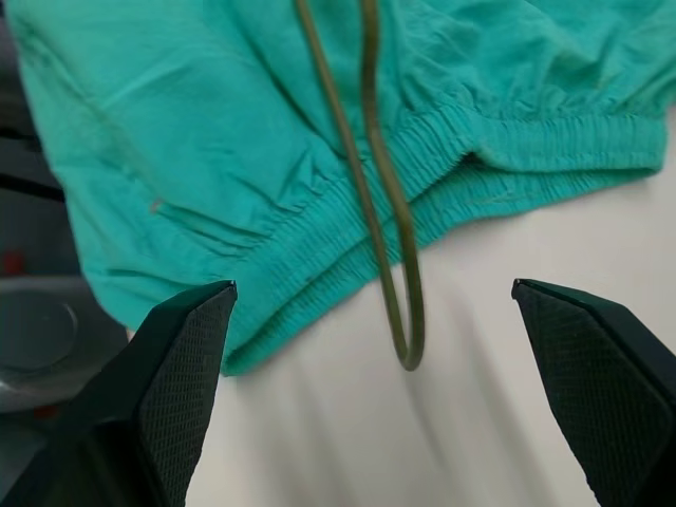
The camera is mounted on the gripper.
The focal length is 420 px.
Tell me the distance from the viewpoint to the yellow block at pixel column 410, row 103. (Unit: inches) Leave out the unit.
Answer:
not in view
Estimate depth: the elastic waistband at pixel column 507, row 143. (Unit: inches) Leave out the unit.
Answer:
6.5
